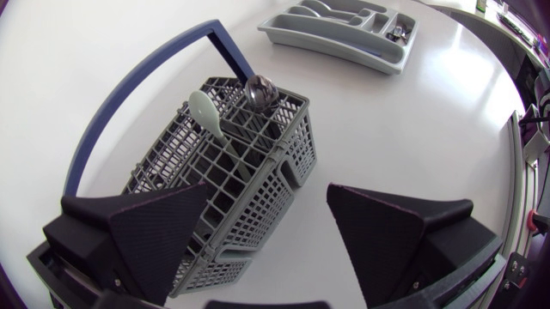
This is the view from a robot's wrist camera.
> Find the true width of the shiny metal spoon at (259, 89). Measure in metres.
I'd say 0.027 metres.
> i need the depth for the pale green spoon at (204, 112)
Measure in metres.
I'd estimate 0.154 metres.
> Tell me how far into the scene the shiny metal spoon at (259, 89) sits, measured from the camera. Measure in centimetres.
I'd say 16.6 centimetres.
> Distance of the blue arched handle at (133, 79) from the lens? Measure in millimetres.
108 millimetres or so.
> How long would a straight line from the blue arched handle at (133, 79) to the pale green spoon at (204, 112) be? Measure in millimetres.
Around 65 millimetres, point to point.
